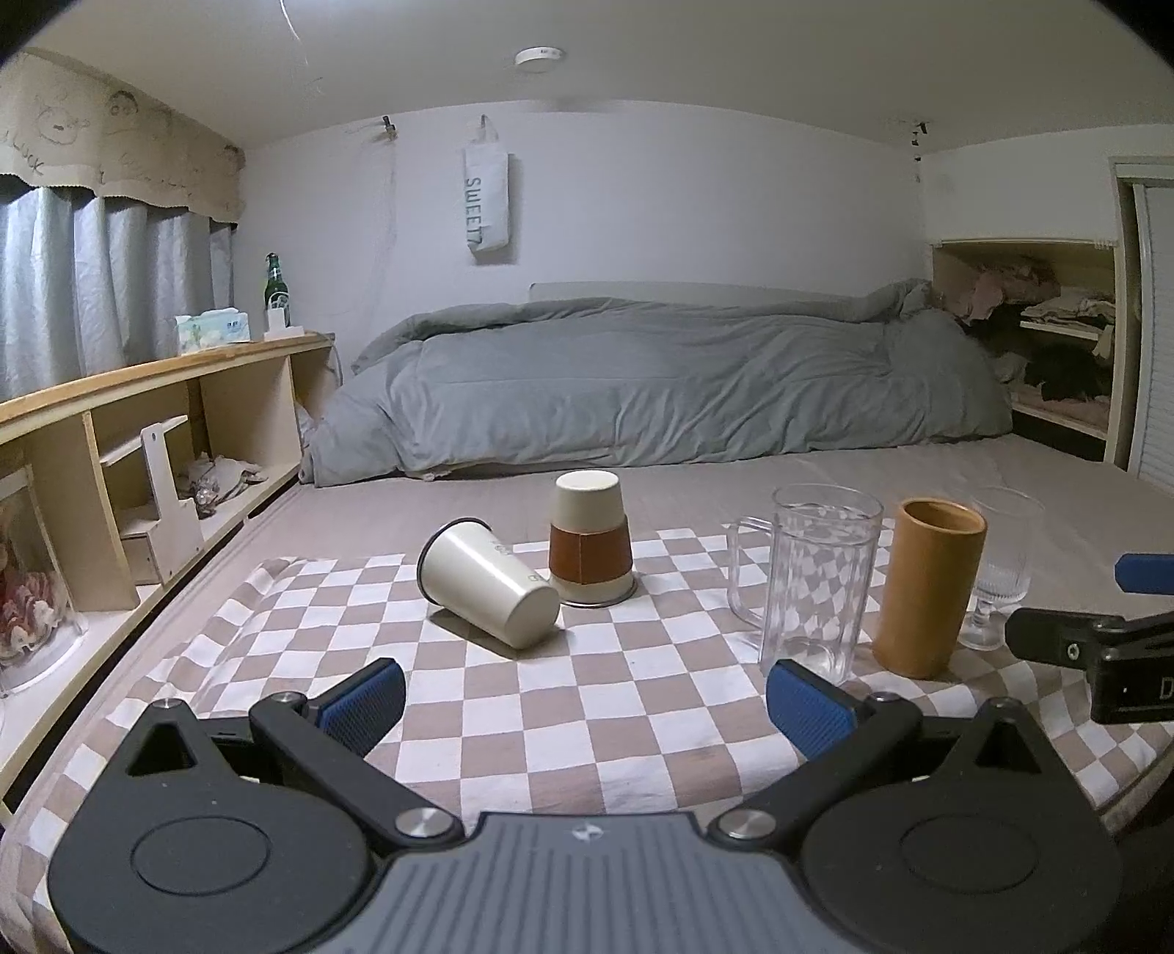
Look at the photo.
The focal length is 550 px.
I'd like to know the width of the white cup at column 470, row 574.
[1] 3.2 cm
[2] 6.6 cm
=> 2
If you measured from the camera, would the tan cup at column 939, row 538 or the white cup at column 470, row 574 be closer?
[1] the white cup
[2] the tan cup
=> 2
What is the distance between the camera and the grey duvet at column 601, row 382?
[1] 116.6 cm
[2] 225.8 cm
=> 1
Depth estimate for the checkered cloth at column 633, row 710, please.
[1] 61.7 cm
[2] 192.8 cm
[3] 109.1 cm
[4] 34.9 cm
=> 4
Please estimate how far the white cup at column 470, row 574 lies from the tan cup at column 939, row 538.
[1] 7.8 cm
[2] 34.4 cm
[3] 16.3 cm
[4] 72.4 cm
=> 2
